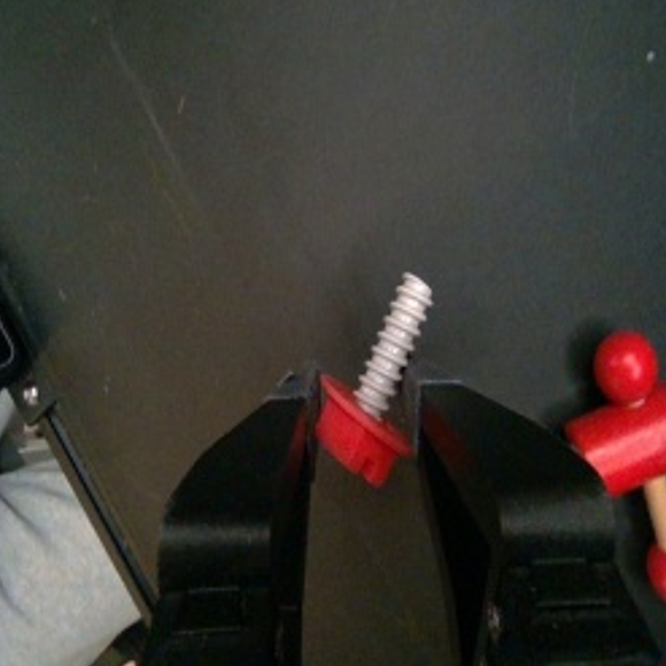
How far off is the point at (200,211) from whoever took this picture (inches)? Use a full sentence.
The distance from the camera to the point at (200,211) is 7.4 inches.
how about the point at (254,287), is it farther than 3.3 inches from the camera
Yes or no?
yes
Looking at this photo, what's the depth of the point at (578,133) (inches)? Use a full sentence.
The range from the camera to the point at (578,133) is 6.1 inches.
Please report the distance between the lens and the point at (416,651). I need it in inches. Use a full sentence.
The distance between the lens and the point at (416,651) is 7.3 inches.
please estimate depth for the point at (101,373)
I need it in inches. Use a full sentence.
In camera coordinates, the point at (101,373) has a depth of 8.1 inches.
How far is the point at (114,492) from me, looking through this camera (inches)? Use a full sentence.
The camera is separated from the point at (114,492) by 8.4 inches.
